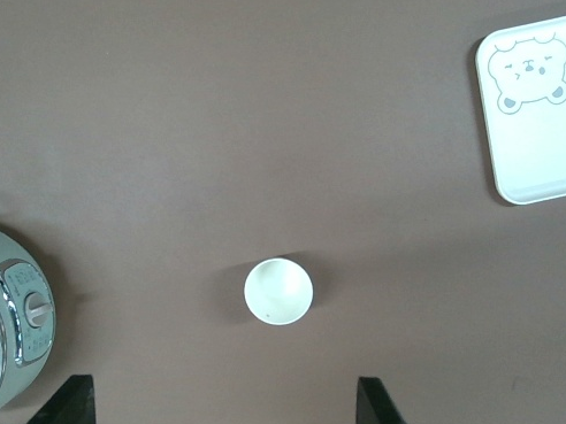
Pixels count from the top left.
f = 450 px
viewer distance to the point at 556,107 - 598 millimeters.
sensor-to-point at 557,329 distance - 613 millimeters.
depth of the point at 267,244 - 584 millimeters.
depth at the point at 75,87 - 561 millimeters.
